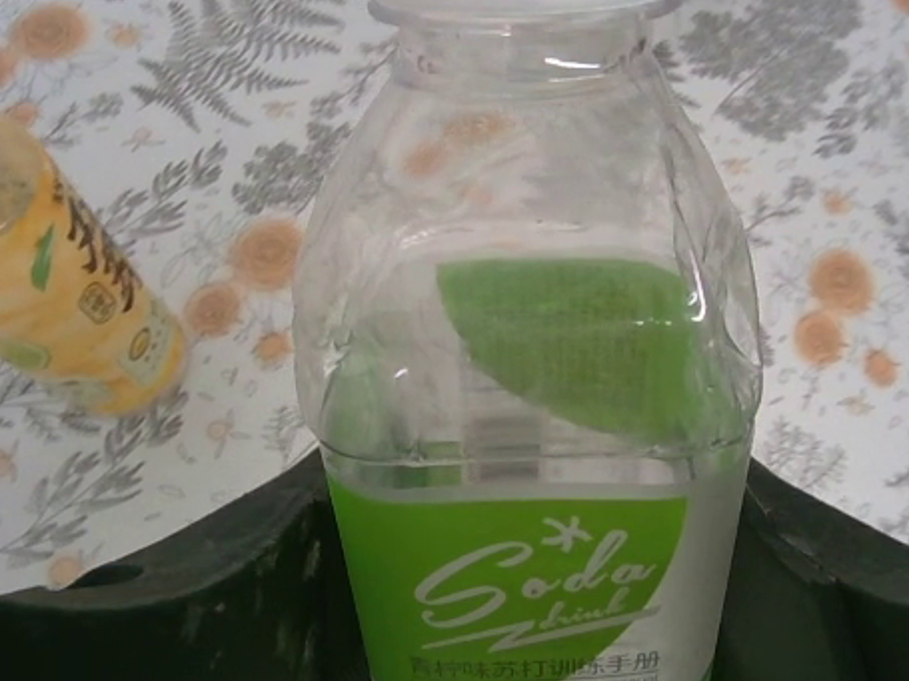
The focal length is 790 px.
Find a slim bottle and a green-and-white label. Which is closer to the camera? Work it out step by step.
Slim bottle: at (8, 258), depth ≈ 23.9 cm
Green-and-white label: at (542, 628), depth ≈ 9.3 cm
Comparison: 9.3 < 23.9
Closer to the camera: green-and-white label
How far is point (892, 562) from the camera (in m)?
0.08
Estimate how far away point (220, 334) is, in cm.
40.3
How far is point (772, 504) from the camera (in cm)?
9.9
